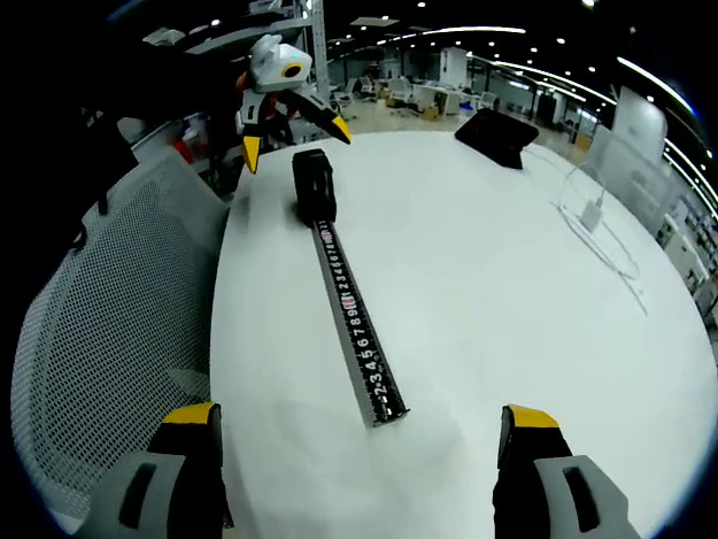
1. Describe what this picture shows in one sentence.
A wide-angle view from a gripper shows a tape measure pulled out across a white table, with another gripper beyond it and an office-like room in the background.
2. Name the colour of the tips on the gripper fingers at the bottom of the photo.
The tips are yellow.
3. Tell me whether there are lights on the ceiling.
Yes, there are lights on the ceiling.
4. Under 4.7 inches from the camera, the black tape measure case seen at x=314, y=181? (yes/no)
No.
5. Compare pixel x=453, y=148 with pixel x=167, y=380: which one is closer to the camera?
Pixel x=167, y=380.
